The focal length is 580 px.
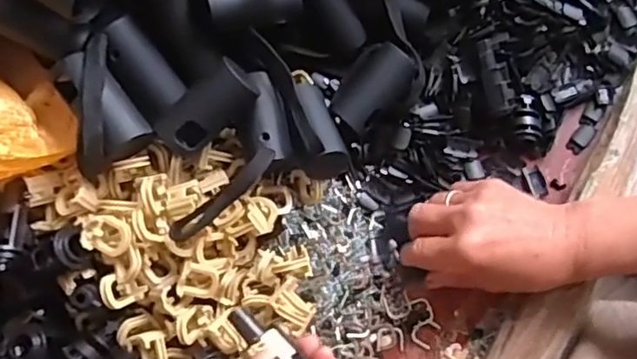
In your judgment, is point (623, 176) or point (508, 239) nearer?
point (508, 239)

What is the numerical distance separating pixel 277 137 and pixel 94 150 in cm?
10.6

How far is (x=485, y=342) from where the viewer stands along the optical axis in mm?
380

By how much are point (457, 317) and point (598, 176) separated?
0.465 feet

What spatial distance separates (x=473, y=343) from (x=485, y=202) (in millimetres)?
105

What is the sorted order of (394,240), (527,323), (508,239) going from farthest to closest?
(394,240), (527,323), (508,239)

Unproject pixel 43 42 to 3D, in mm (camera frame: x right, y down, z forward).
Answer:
(-156, -78, 361)

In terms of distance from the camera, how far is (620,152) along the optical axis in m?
0.390

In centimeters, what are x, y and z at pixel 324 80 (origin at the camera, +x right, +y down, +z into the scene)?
(0.6, -7.2, 43.0)

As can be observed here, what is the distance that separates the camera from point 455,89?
1.334 ft

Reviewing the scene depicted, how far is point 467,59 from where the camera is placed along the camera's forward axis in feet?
1.335

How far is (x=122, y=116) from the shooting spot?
36.5 cm

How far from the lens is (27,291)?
38.7 centimetres

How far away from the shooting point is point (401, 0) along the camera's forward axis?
40.7 cm

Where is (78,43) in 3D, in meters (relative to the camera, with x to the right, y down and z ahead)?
(-0.139, -0.079, 0.366)

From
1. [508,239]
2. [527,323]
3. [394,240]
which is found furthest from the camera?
[394,240]

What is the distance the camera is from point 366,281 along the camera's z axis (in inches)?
15.68

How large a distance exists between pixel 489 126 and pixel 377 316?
162mm

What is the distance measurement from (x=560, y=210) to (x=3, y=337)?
358mm

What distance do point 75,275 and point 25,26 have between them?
0.488ft

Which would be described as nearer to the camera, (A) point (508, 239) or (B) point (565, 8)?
(A) point (508, 239)

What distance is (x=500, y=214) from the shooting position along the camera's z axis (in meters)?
0.341
